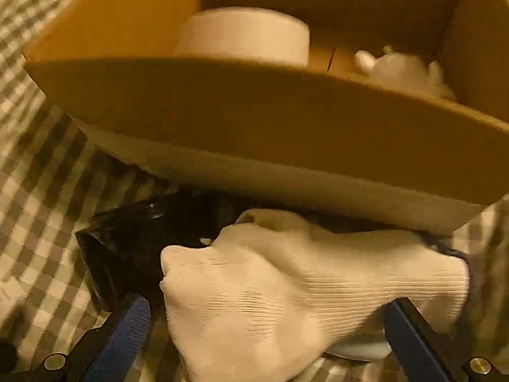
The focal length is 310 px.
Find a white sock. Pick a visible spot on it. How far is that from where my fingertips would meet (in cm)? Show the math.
Where the fingertips would meet: pixel (271, 296), depth: about 12.9 cm
White sock: pixel (258, 301), depth: about 11.0 cm
Forward = object depth - fingertip depth = 11.0 - 12.9 = -1.9 cm
Right of the fingertips: about -0.5 cm
Down from the fingertips: about -0.3 cm
Straight-line distance = sqrt(forward^2 + right^2 + down^2) = sqrt((-1.9)^2 + (-0.5)^2 + (-0.3)^2) = 2.0 cm
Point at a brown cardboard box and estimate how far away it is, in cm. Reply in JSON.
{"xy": [315, 136], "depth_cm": 9.9}
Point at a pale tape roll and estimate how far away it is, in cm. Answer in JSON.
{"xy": [230, 32], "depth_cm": 13.6}
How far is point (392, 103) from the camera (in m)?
0.077
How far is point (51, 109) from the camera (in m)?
0.170
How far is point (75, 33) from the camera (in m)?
0.123
